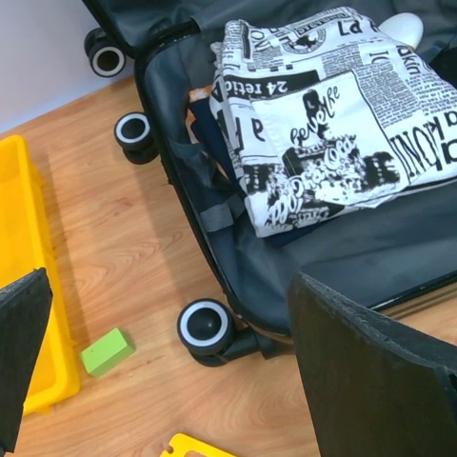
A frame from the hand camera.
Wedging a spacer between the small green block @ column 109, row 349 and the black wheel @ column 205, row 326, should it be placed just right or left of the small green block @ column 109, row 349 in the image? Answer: right
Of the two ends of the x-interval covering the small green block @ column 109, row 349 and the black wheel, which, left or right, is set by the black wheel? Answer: right
